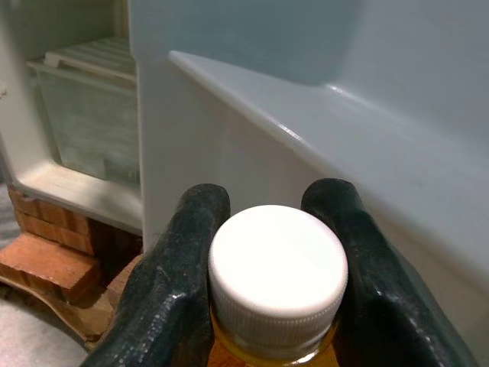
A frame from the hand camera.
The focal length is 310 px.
Prompt: What gripper opening do I need for the bottle, in centimeters?
Response: 2.7 centimetres

